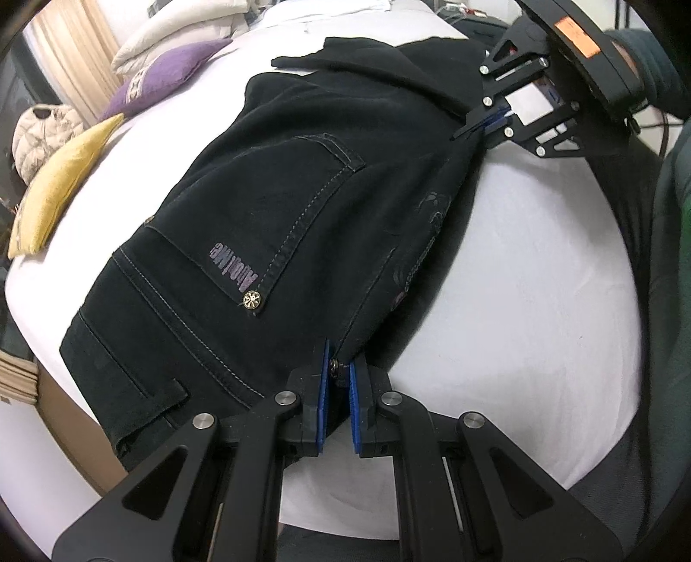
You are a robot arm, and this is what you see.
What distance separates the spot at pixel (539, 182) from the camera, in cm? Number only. 18.8
